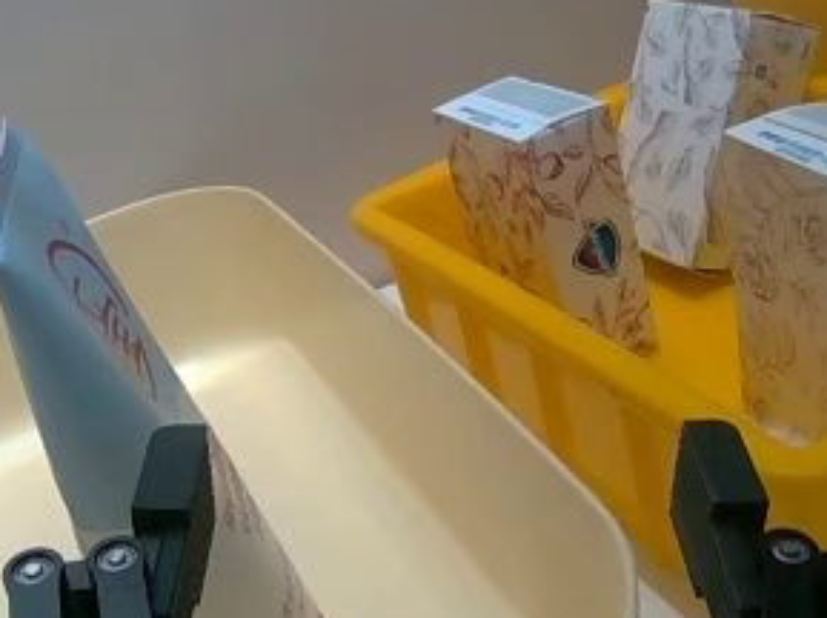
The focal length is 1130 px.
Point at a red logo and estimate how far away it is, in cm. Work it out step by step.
Position in the image: (101, 301)
Edge pixels: (54, 240), (154, 373)
Size in the image = √((154 - 54)² + (373 - 240)²) = 166 px
Physical size ≈ 3.2 cm
Depth = focal length × physical size / size in the image = 1130 × 3.2 / 166 = 21.8 cm
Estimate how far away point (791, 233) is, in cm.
30.3
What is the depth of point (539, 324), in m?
0.318
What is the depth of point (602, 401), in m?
0.305
